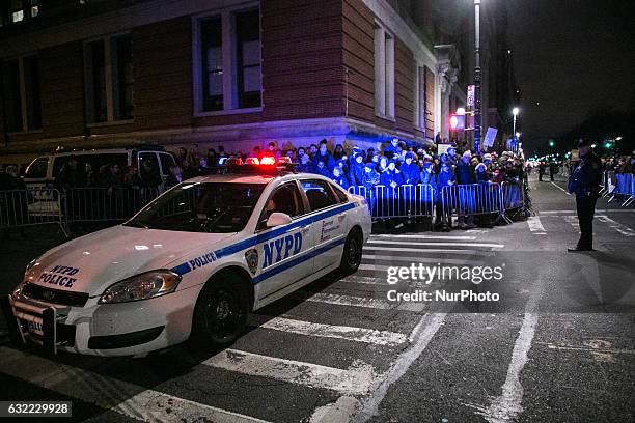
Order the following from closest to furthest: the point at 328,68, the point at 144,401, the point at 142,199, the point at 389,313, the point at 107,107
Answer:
the point at 144,401, the point at 389,313, the point at 142,199, the point at 328,68, the point at 107,107

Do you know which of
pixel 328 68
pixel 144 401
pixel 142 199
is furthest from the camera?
pixel 328 68

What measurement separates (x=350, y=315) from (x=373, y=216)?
22.4ft

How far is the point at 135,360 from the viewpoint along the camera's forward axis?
174 inches

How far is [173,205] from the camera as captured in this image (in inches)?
226

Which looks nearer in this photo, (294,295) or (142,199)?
(294,295)

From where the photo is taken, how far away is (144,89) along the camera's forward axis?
1823 cm

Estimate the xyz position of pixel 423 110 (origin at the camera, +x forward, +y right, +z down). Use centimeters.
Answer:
(2545, 554, -527)

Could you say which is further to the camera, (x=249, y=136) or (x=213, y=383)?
(x=249, y=136)

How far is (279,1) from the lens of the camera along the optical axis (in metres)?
15.2

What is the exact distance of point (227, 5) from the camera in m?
16.3

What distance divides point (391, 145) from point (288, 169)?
1038 cm

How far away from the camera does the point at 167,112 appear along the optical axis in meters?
17.8

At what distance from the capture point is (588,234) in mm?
8781

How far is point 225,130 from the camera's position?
54.2 ft

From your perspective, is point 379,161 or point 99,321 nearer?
point 99,321

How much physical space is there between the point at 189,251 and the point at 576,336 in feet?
12.2

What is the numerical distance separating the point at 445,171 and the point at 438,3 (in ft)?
67.4

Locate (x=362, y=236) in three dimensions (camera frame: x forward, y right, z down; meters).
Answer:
(7.68, 0.71, 0.40)

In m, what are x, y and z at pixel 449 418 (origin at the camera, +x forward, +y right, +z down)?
(3.26, 0.88, 1.38)

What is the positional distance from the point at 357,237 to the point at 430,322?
249cm

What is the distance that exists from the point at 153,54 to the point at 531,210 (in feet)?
47.2

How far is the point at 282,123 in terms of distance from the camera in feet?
50.2
